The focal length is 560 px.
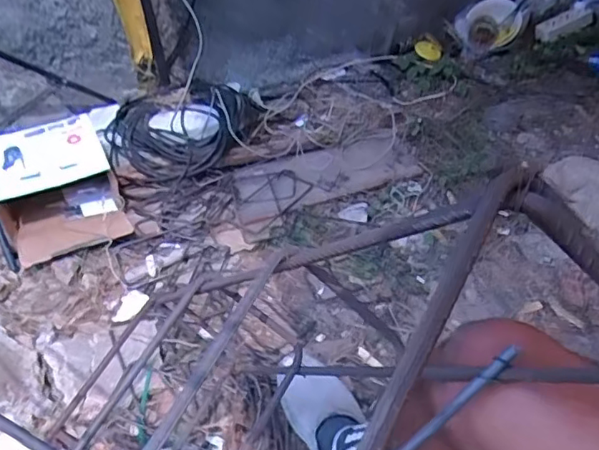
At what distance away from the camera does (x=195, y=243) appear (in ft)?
3.66

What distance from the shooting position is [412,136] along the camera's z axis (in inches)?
49.92

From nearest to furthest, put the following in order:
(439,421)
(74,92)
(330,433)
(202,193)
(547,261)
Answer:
(439,421) → (330,433) → (547,261) → (202,193) → (74,92)

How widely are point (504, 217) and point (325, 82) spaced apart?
2.147ft

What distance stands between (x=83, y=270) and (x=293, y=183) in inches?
18.24

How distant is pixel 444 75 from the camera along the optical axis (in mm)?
1423

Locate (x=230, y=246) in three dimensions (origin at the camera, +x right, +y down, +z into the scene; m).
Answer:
(-0.135, 0.043, 1.103)

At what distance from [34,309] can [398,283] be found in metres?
0.64

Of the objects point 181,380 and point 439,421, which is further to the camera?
point 181,380

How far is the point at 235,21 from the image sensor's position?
1421 millimetres

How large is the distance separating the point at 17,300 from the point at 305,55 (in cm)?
94.2

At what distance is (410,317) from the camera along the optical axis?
96.2cm

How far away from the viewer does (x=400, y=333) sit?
3.096 feet

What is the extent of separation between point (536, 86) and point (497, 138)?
24.4 centimetres

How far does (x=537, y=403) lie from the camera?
0.37 metres

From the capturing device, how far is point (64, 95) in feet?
4.47

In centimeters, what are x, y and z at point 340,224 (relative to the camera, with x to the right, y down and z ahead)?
(8.2, -0.1, 113.9)

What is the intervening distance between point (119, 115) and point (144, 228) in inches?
13.50

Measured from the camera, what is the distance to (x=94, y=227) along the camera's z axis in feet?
3.56

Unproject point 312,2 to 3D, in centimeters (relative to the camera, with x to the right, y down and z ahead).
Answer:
(3.3, -57.2, 144.9)

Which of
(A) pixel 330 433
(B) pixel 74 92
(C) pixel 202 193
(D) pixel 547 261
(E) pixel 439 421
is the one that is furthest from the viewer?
(B) pixel 74 92

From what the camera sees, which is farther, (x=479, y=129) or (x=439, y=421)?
(x=479, y=129)

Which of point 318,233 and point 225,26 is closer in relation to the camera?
point 318,233
